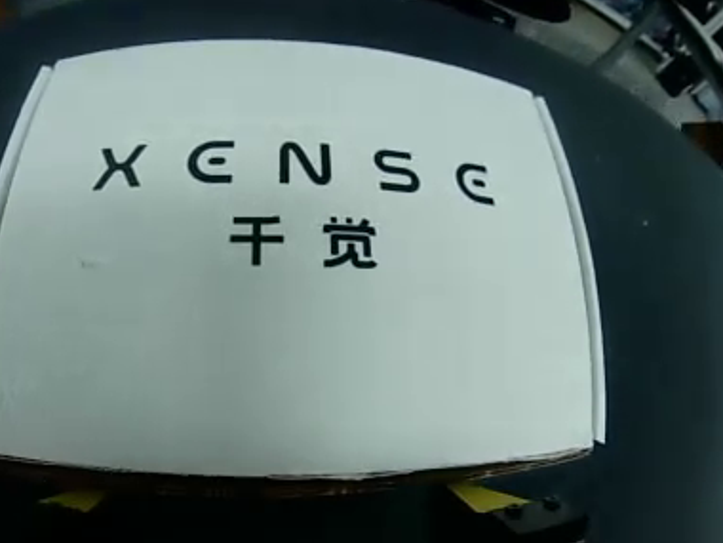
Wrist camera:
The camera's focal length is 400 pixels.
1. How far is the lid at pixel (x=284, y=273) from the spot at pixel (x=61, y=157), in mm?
A straight line from the lid at pixel (x=284, y=273) to the spot at pixel (x=61, y=157) would be 74 mm long.
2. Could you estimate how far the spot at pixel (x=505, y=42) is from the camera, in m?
The estimated depth of the spot at pixel (x=505, y=42) from the camera is 0.236 m.
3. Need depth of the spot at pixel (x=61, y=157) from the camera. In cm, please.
The distance from the camera to the spot at pixel (x=61, y=157) is 8.8 cm.
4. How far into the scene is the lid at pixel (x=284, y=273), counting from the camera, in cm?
The distance from the camera to the lid at pixel (x=284, y=273) is 9.3 cm.
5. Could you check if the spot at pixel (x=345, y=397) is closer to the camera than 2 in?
No
